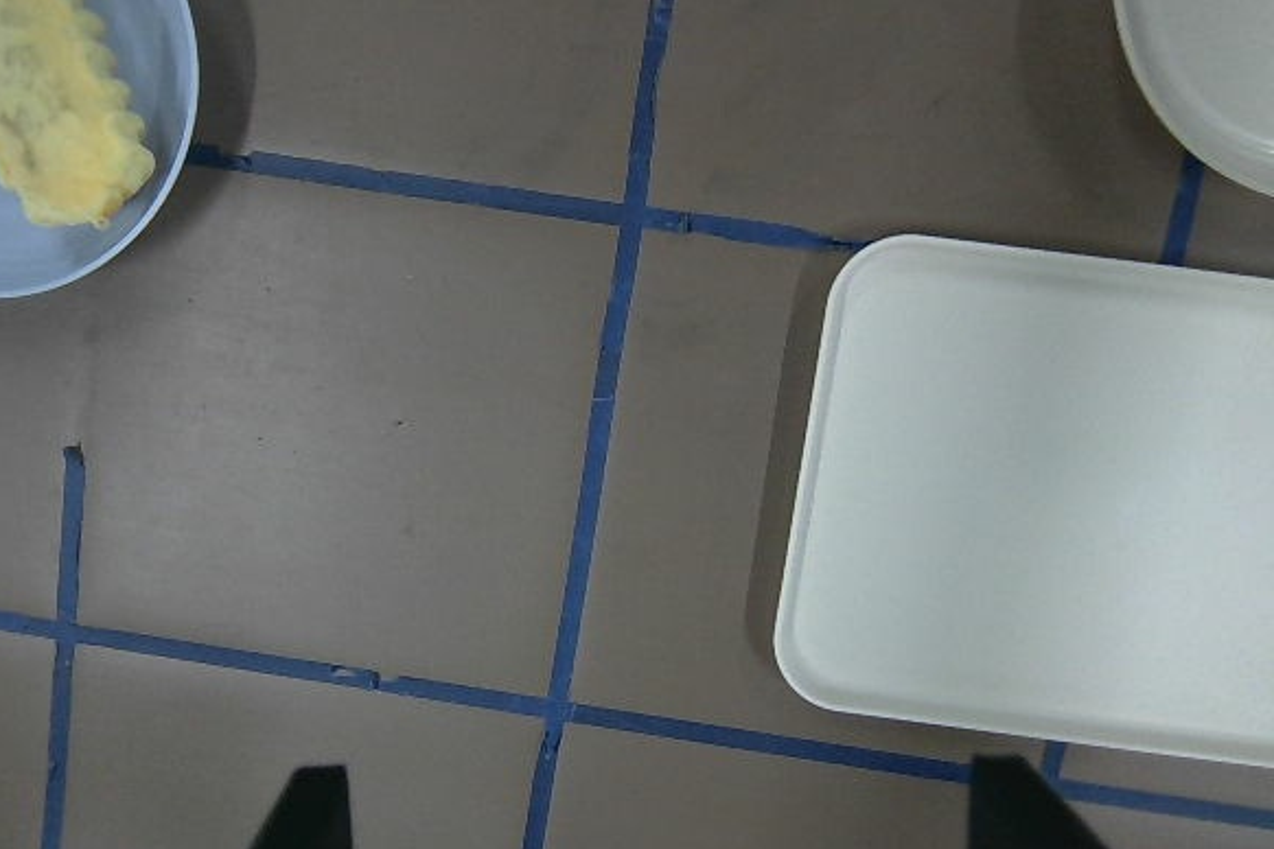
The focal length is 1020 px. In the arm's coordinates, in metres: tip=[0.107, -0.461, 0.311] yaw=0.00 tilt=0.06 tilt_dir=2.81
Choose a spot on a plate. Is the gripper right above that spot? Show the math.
Plate: pixel (1034, 545)
Where the gripper would land: (642, 477)
Gap right in the picture ≈ 0.178 m
Gap up in the picture ≈ -0.033 m
Picture right, in the arm's axes = (cos(yaw), sin(yaw)) = (cos(0.00), sin(0.00)) = (1.000, 0.000)
Picture up, in the arm's axes = (-sin(yaw), cos(yaw)) = (0.000, 1.000)
Move = gap right × picture right + gap up × picture up = 0.178 × (1.000, 0.000) + (-0.033) × (0.000, 1.000) = (0.178, -0.033) m
Target = tip + move = (0.107, -0.461) + (0.178, -0.033) = (0.285, -0.494) m
Length of the move = √(0.178² + (-0.033)²) = 0.181 m
Lined up (within 0.02 m)? 0.181 ≥ 0.02, so no
